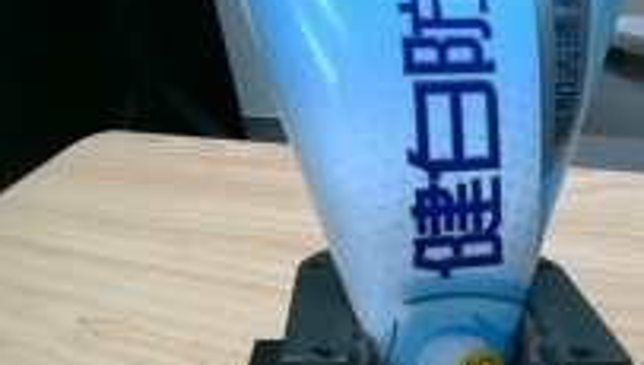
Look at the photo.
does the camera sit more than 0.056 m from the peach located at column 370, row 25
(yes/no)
Not in view
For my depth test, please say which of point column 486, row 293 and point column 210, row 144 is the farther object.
Point column 210, row 144
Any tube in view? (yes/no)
Yes
